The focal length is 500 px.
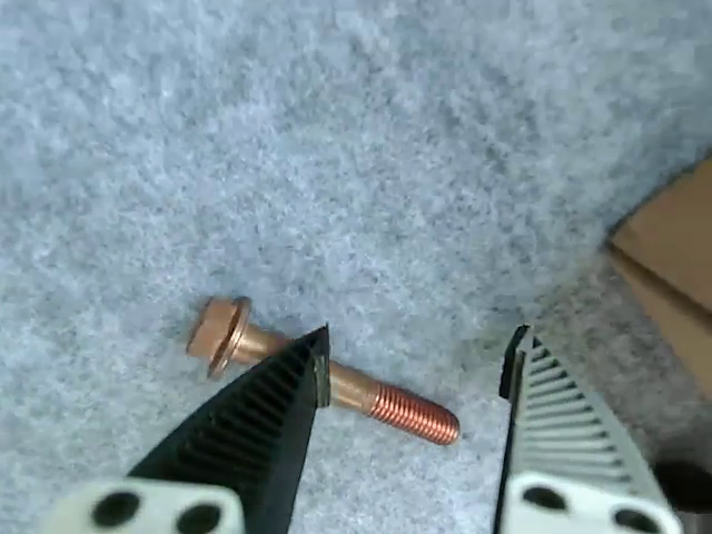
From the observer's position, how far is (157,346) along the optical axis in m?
0.12

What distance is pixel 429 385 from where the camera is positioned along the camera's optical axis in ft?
0.42

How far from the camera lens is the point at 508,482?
76 millimetres

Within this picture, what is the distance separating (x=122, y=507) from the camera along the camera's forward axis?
0.238 feet

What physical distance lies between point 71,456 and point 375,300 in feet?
0.30

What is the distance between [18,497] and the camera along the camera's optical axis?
140mm

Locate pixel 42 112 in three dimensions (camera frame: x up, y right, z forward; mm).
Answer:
(29, -60, 99)

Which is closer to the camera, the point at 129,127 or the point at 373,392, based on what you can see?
the point at 129,127

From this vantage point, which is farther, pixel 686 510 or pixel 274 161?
pixel 686 510

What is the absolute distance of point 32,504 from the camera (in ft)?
0.46

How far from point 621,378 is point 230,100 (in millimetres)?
113

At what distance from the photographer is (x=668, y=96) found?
3.94 inches

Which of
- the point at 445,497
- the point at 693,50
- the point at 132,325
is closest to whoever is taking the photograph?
the point at 693,50

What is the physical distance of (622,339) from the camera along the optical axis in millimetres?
122

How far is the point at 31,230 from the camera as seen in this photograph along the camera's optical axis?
0.11m

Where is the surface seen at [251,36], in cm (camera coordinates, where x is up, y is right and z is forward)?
(4.2, -1.8, 9.4)

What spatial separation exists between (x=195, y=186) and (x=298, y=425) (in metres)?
0.05

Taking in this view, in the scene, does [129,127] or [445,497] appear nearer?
[129,127]

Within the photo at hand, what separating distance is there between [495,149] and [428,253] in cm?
2.6

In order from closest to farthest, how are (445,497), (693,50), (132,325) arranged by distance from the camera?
(693,50)
(132,325)
(445,497)

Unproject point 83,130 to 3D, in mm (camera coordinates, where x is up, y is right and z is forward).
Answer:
(26, -53, 101)

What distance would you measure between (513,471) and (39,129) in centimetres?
10.7
